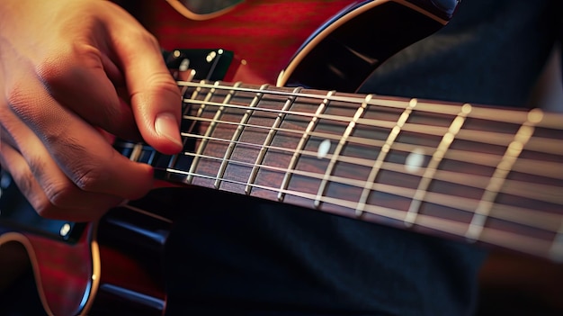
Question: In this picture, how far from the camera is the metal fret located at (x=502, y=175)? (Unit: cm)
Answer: The depth is 28 cm.

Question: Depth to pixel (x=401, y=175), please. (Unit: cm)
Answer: The depth is 30 cm.

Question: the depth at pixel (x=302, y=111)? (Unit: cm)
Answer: It's 35 cm away.

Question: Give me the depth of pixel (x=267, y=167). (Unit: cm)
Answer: 34 cm, roughly.

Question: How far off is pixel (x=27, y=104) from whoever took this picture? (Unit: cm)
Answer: About 39 cm from the camera.

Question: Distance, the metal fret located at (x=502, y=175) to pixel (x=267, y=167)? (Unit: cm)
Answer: Estimated: 11 cm.

